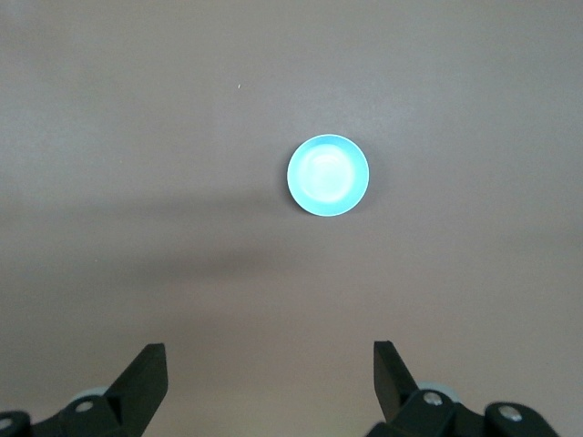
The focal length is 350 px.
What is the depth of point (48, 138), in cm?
55.0
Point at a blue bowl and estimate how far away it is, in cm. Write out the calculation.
Pixel: (328, 174)
Opposite edges: (287, 175), (369, 175)
Size in pixels = 369 - 287 = 82 px
True size ≈ 12.5 cm
Distance from the camera = focal length * true size / size in pixels = 350 * 12.5 / 82 = 53.4 cm
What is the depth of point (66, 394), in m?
0.635
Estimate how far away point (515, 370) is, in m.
0.619
